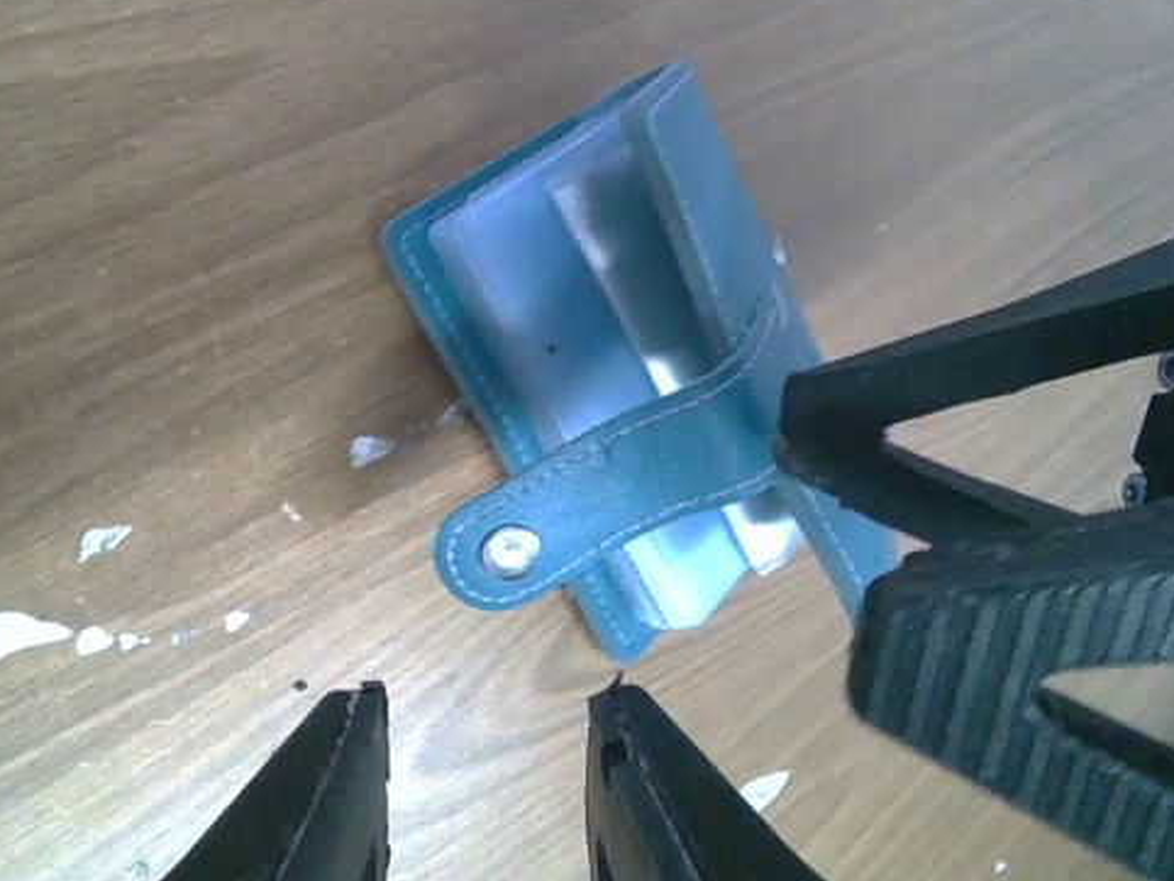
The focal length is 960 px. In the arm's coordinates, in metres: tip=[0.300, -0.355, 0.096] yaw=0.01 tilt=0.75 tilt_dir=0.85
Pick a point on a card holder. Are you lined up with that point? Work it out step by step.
Card holder: pixel (599, 291)
Where the gripper would land if lowered straight down: (235, 641)
Gap right in the image ≈ 0.051 m
Gap up in the image ≈ 0.059 m
Image right, in the arm's axes = (cos(yaw), sin(yaw)) = (cos(0.01), sin(0.01)) = (1.000, 0.010)
Image up, in the arm's axes = (-sin(yaw), cos(yaw)) = (-0.010, 1.000)
Move = gap right × image right + gap up × image up = 0.051 × (1.000, 0.010) + 0.059 × (-0.010, 1.000) = (0.050, 0.060) m
Goal = tip + move = (0.300, -0.355) + (0.050, 0.060) = (0.350, -0.295) m
Distance to move = √(0.050² + 0.060²) = 0.078 m
Lined up (within 0.02 m)? 0.078 ≥ 0.02, so no
